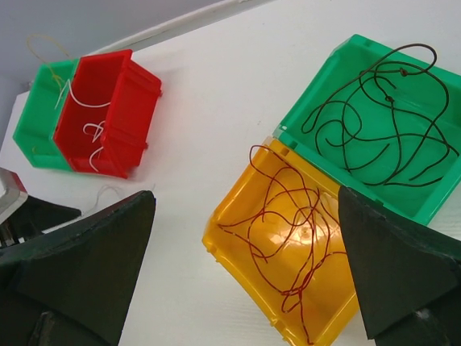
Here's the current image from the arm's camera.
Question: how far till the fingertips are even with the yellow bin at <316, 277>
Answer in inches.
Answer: 1.0 in

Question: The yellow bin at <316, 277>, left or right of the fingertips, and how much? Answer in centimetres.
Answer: right 6.4 cm

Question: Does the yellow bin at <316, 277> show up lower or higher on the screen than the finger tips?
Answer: lower

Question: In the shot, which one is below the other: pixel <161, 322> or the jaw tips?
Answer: pixel <161, 322>

